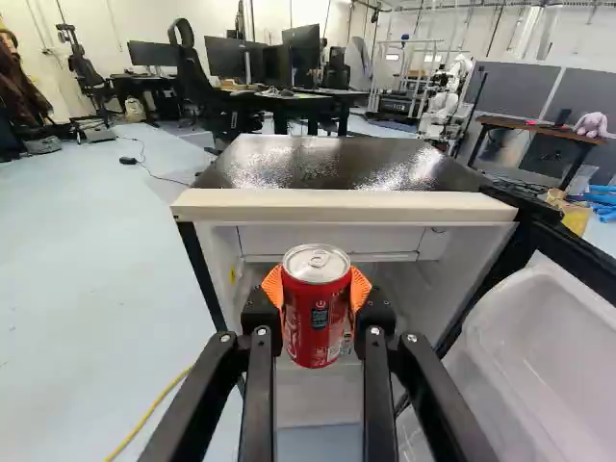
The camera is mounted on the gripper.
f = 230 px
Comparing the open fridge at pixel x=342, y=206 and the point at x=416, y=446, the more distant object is the point at x=416, y=446.
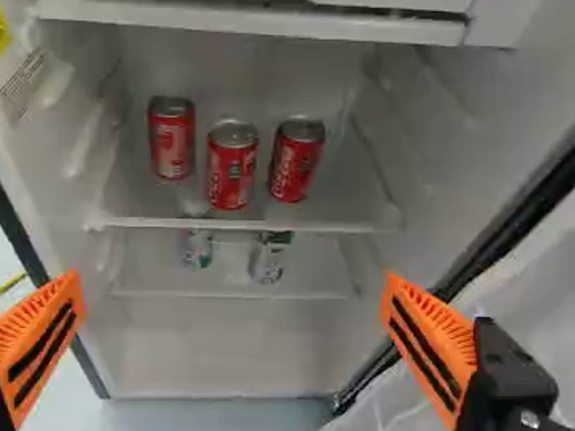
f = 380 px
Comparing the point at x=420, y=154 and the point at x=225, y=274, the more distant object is the point at x=225, y=274.
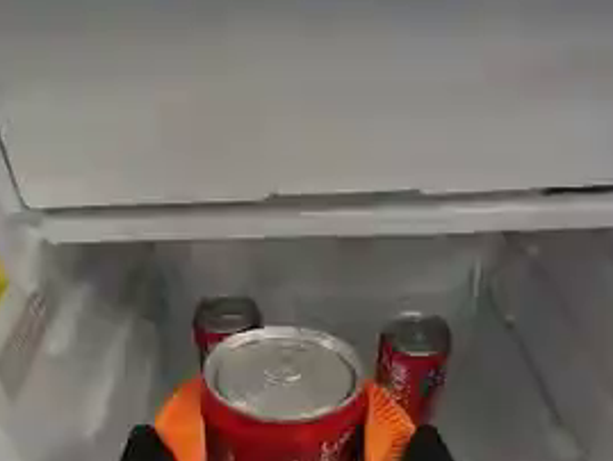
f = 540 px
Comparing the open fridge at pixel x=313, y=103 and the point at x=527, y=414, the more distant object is the point at x=527, y=414.
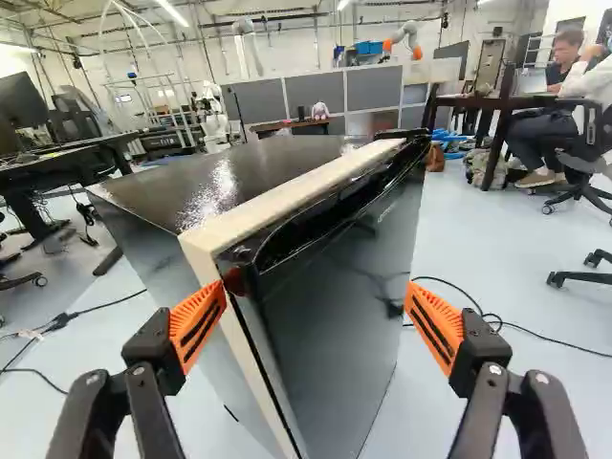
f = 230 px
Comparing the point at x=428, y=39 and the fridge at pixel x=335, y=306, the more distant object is the point at x=428, y=39.
